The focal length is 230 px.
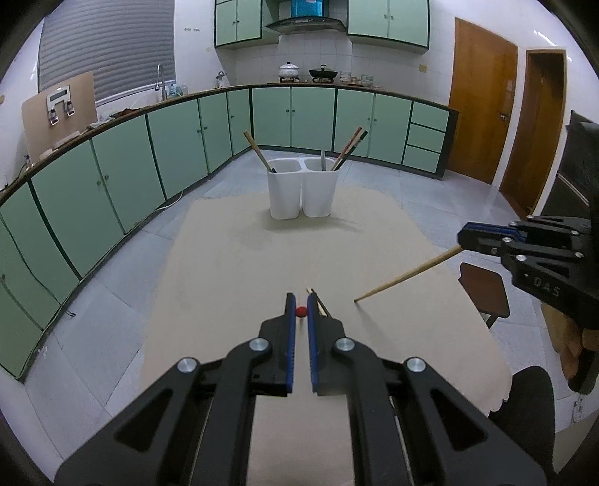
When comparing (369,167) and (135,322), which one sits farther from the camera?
(369,167)

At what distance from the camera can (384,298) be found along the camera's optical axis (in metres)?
0.36

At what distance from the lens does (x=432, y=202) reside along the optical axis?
165.2cm

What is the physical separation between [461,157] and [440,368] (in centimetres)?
290.4

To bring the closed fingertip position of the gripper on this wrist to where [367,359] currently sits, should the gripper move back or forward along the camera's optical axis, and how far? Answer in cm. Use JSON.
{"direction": "back", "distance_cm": 6.3}

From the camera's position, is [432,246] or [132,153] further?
[132,153]

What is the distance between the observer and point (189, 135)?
1.49 metres

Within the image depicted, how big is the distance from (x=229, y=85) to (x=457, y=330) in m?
3.22

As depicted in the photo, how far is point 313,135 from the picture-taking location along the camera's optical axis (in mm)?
2196

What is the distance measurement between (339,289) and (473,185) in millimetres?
2713

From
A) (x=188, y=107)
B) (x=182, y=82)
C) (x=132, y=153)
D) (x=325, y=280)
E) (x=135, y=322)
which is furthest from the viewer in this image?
(x=182, y=82)

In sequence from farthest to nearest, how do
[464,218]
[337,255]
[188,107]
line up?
1. [464,218]
2. [188,107]
3. [337,255]

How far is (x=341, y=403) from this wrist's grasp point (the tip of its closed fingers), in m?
0.20

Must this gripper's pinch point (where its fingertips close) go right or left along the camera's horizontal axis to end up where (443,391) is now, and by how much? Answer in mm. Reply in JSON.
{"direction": "right", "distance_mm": 43}

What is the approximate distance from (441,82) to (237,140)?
7.785 feet

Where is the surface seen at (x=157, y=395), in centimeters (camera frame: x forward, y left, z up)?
(4.7, 4.2, -4.4)

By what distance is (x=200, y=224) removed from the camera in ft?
1.67

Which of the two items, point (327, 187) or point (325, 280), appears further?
point (327, 187)

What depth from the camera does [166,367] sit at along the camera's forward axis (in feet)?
0.83

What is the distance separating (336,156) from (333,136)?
22.9cm

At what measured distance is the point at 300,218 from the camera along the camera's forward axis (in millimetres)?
525

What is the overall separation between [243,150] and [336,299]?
235.1cm

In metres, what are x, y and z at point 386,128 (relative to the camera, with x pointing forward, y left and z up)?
(1.904, -0.821, 1.123)

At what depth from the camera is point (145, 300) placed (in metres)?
0.91

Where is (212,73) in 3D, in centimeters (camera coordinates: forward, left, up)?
(198.9, 103.5, 201.6)

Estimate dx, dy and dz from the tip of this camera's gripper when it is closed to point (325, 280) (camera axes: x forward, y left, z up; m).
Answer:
(0.258, -0.042, -0.025)

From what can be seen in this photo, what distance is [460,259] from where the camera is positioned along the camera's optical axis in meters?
1.14
